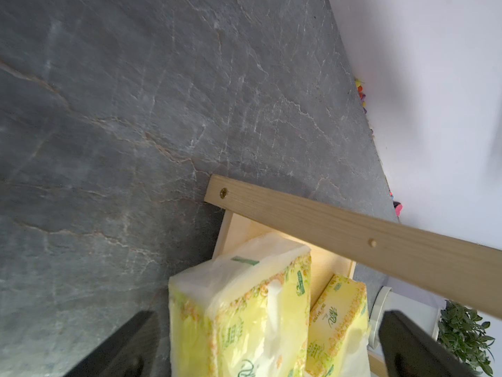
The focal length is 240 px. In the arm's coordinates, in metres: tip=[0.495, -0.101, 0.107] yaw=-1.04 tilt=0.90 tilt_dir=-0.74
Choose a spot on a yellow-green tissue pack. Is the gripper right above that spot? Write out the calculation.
Yellow-green tissue pack: pixel (239, 304)
Where the gripper would land: (219, 292)
Gap right in the picture ≈ 0.009 m
Gap up in the picture ≈ -0.010 m
Picture right, in the arm's axes = (cos(yaw), sin(yaw)) = (cos(-1.04), sin(-1.04)) = (0.506, -0.862)
Picture up, in the arm's axes = (-sin(yaw), cos(yaw)) = (0.862, 0.506)
Move = gap right × picture right + gap up × picture up = 0.009 × (0.506, -0.862) + (-0.010) × (0.862, 0.506) = (-0.004, -0.013) m
Goal = tip + move = (0.495, -0.101) + (-0.004, -0.013) = (0.491, -0.114) m
Length of the move = √((-0.004)² + (-0.013)²) = 0.014 m
Lined up (within 0.02 m)? 0.014 < 0.02, so yes
